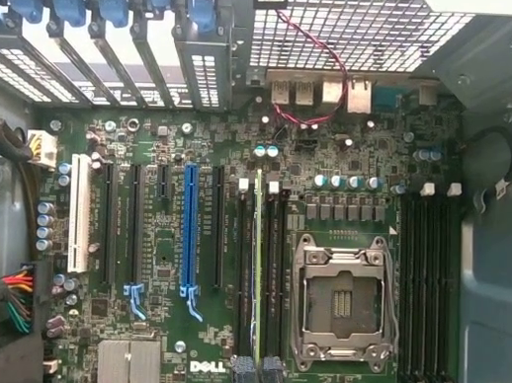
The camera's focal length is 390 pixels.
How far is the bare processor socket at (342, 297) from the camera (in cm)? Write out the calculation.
Actual span ~ 8.4 cm
Endpoints: (340, 361), (344, 249)
Span in the image = sqrt((344 - 340)**2 + (361 - 249)**2) = 112 px
Distance from the camera = focal length * actual span / span in the image = 390 * 8.4 / 112 = 29.2 cm
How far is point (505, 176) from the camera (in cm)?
25.4
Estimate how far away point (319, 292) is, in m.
0.29
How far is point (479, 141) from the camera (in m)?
0.28
